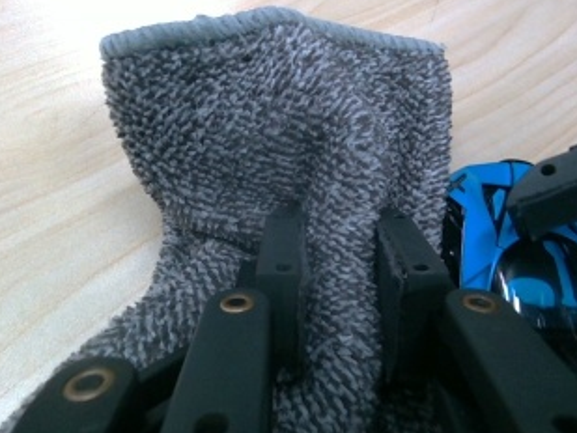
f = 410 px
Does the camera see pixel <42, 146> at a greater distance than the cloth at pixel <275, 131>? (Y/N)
Y
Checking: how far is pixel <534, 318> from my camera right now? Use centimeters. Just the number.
9.4
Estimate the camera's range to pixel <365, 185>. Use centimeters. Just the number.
9.0
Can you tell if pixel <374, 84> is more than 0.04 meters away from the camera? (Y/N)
Y
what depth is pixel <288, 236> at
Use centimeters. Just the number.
8.4
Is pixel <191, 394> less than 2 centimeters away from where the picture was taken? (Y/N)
N
